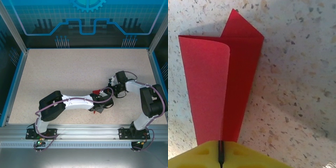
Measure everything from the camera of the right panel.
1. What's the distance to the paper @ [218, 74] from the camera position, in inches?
4.9 in
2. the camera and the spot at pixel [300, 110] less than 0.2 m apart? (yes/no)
yes
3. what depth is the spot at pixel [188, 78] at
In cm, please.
15.0 cm
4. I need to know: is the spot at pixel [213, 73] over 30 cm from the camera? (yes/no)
no
